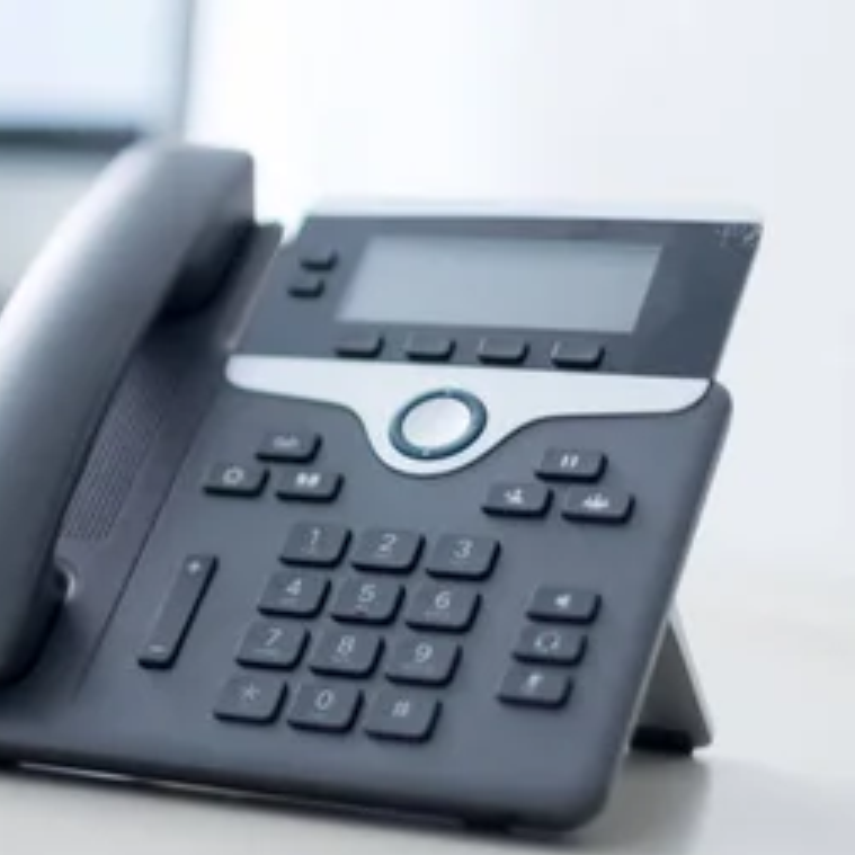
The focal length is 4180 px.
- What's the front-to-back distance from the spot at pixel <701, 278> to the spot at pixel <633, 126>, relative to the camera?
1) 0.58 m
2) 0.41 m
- 2
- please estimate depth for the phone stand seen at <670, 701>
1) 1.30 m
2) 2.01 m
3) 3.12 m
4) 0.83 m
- 1
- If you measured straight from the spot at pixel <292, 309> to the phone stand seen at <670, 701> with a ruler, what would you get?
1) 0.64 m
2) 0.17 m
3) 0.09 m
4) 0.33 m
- 2
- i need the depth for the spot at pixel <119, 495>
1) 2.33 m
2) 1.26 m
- 2
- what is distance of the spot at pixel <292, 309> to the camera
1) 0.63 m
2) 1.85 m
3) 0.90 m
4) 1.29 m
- 4
